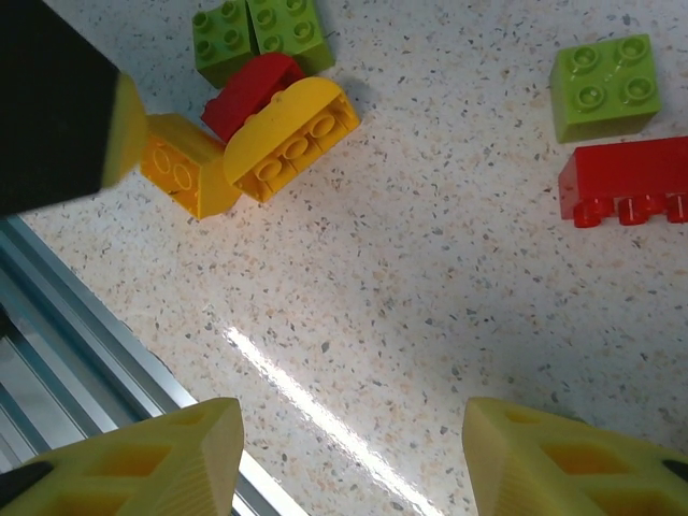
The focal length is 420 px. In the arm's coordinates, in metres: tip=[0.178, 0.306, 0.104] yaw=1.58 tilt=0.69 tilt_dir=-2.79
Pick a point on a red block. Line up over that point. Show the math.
Red block: pixel (634, 180)
Going straight down, the gripper lands at: (409, 380)
Error right in the image: about 0.084 m
Error up in the image: about 0.069 m
Image right, in the arm's axes = (cos(yaw), sin(yaw)) = (cos(1.58), sin(1.58)) = (-0.009, 1.000)
Image up, in the arm's axes = (-sin(yaw), cos(yaw)) = (-1.000, -0.009)
Move = error right * image right + error up * image up = 0.084 * (-0.009, 1.000) + 0.069 * (-1.000, -0.009) = (-0.070, 0.083) m
Target = tip + move = (0.178, 0.306) + (-0.070, 0.083) = (0.108, 0.389) m
Distance to move = sqrt((-0.070)^2 + 0.083^2) = 0.109 m
Already lined up (within 0.02 m)? 0.109 >= 0.02, so no
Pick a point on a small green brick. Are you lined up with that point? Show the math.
Small green brick: pixel (226, 45)
Going straight down, the gripper lands at: (409, 380)
Error right in the image: about -0.081 m
Error up in the image: about 0.162 m
Image right, in the arm's axes = (cos(yaw), sin(yaw)) = (cos(1.58), sin(1.58)) = (-0.009, 1.000)
Image up, in the arm's axes = (-sin(yaw), cos(yaw)) = (-1.000, -0.009)
Move = error right * image right + error up * image up = -0.081 * (-0.009, 1.000) + 0.162 * (-1.000, -0.009) = (-0.161, -0.082) m
Target = tip + move = (0.178, 0.306) + (-0.161, -0.082) = (0.017, 0.224) m
Distance to move = sqrt((-0.161)^2 + (-0.082)^2) = 0.181 m
Lined up (within 0.02 m)? 0.181 >= 0.02, so no
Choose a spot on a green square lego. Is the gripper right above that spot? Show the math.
Green square lego: pixel (603, 83)
Going straight down, the gripper lands at: (409, 380)
Error right in the image: about 0.082 m
Error up in the image: about 0.112 m
Image right, in the arm's axes = (cos(yaw), sin(yaw)) = (cos(1.58), sin(1.58)) = (-0.009, 1.000)
Image up, in the arm's axes = (-sin(yaw), cos(yaw)) = (-1.000, -0.009)
Move = error right * image right + error up * image up = 0.082 * (-0.009, 1.000) + 0.112 * (-1.000, -0.009) = (-0.113, 0.081) m
Target = tip + move = (0.178, 0.306) + (-0.113, 0.081) = (0.065, 0.387) m
Distance to move = sqrt((-0.113)^2 + 0.081^2) = 0.139 m
Lined up (within 0.02 m)? 0.139 >= 0.02, so no
